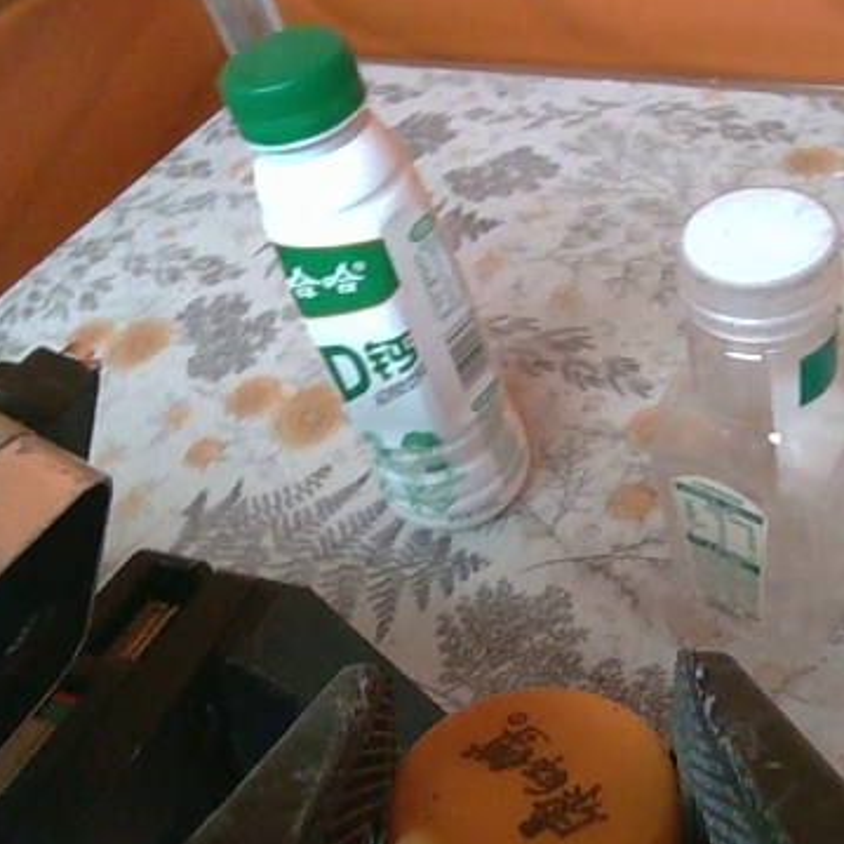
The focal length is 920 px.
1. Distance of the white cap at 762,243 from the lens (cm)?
Maybe 22.0 cm.
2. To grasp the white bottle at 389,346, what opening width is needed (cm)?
Probably around 5.4 cm.
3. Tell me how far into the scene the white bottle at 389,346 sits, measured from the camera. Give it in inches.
12.2 in, roughly.
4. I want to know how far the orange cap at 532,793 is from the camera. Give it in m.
Around 0.087 m.
